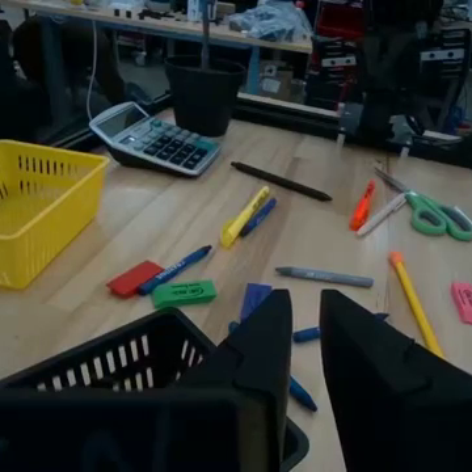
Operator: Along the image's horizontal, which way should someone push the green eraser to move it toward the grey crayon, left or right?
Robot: right
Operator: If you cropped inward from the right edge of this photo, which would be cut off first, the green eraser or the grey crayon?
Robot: the grey crayon
